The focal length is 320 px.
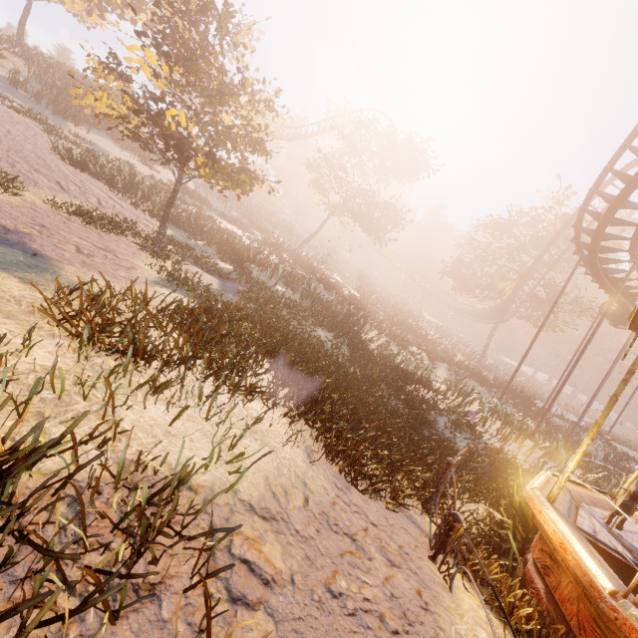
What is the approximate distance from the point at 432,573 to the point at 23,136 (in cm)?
2043

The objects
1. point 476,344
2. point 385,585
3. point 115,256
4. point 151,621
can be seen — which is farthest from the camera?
point 476,344

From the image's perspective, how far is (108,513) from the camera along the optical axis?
1.98 meters

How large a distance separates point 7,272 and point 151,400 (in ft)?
9.85

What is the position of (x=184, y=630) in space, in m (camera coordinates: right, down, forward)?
(-0.72, 1.67, 1.71)

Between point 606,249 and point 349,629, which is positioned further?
point 606,249

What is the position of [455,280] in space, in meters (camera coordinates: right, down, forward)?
(15.90, -4.49, 37.28)

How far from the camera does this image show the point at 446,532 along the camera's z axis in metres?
4.21

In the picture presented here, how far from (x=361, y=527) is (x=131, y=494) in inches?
102

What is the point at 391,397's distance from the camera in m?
10.5

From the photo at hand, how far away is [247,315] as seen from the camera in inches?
304

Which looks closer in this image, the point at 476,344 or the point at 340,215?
the point at 340,215

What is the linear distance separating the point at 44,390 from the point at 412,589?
3806 mm

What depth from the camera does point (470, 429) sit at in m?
11.6

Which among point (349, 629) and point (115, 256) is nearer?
point (349, 629)

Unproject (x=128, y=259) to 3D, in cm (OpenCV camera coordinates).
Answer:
(-489, -152, 817)

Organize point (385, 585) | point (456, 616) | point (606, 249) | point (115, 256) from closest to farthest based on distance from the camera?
point (385, 585) < point (456, 616) < point (115, 256) < point (606, 249)

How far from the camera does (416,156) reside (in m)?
28.0

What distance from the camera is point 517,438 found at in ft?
44.5

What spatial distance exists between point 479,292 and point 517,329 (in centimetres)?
5290

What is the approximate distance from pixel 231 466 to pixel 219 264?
1159 centimetres

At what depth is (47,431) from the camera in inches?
88.1

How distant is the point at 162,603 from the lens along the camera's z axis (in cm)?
176
